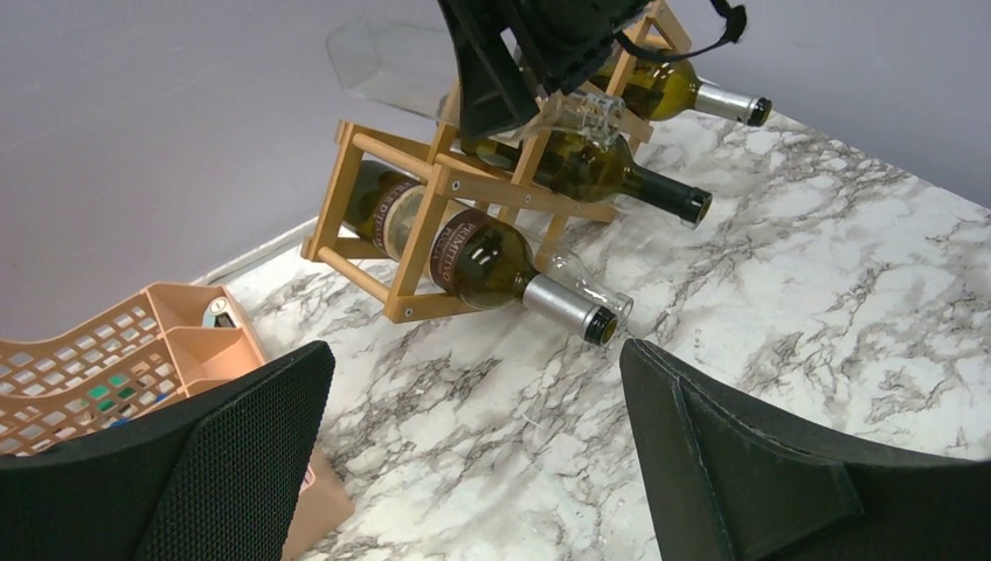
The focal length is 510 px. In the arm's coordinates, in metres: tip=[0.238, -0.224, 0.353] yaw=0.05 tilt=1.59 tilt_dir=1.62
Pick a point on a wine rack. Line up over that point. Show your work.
Wine rack: pixel (459, 178)
Going straight down, the gripper lands: below the picture
Error right in the picture: about -0.034 m
Error up in the picture: about 0.220 m
Picture right, in the arm's axes = (cos(yaw), sin(yaw)) = (cos(0.05), sin(0.05)) = (0.999, 0.050)
Picture up, in the arm's axes = (-sin(yaw), cos(yaw)) = (-0.050, 0.999)
Move = error right * picture right + error up * picture up = -0.034 * (0.999, 0.050) + 0.220 * (-0.050, 0.999) = (-0.045, 0.218) m
Target = tip + move = (0.238, -0.224) + (-0.045, 0.218) = (0.193, -0.006) m
Distance to move = sqrt((-0.045)^2 + 0.218^2) = 0.223 m
Lined up to begin with (within 0.02 m)? 0.223 >= 0.02, so no
